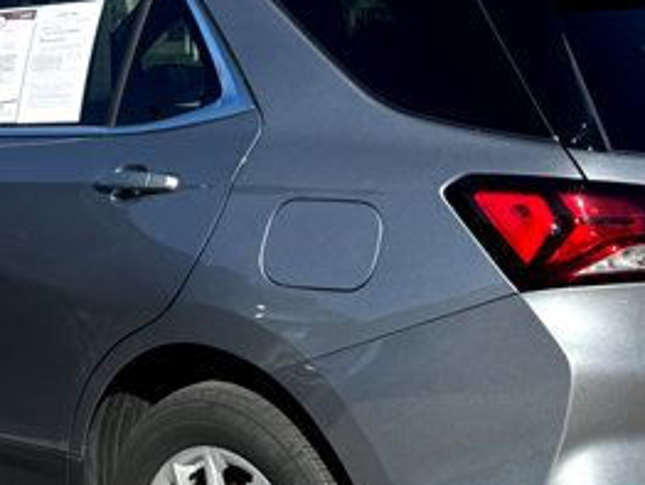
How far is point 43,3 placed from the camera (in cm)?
402

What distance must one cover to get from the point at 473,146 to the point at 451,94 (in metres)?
0.16

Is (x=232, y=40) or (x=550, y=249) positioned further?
(x=232, y=40)

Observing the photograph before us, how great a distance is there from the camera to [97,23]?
12.7 feet

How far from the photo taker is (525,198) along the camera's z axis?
2936mm

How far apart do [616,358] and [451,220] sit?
42 centimetres

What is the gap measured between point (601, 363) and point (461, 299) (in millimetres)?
299

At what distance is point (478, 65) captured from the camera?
3133mm

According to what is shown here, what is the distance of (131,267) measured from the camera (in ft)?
11.4

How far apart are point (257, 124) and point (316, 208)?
31 centimetres

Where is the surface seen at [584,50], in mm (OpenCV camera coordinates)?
(537, -392, 3108)

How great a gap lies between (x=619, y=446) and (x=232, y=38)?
134cm

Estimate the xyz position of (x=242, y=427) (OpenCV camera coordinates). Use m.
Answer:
(-0.18, 0.41, 3.27)

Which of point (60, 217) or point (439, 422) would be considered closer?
point (439, 422)

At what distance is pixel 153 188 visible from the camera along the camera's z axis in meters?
3.48

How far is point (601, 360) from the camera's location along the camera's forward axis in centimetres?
285

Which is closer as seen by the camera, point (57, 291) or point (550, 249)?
point (550, 249)

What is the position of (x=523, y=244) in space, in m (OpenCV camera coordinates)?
(0.39, 0.01, 2.91)

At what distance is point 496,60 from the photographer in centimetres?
312

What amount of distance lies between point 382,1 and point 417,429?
38.5 inches

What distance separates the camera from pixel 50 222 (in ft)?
12.0
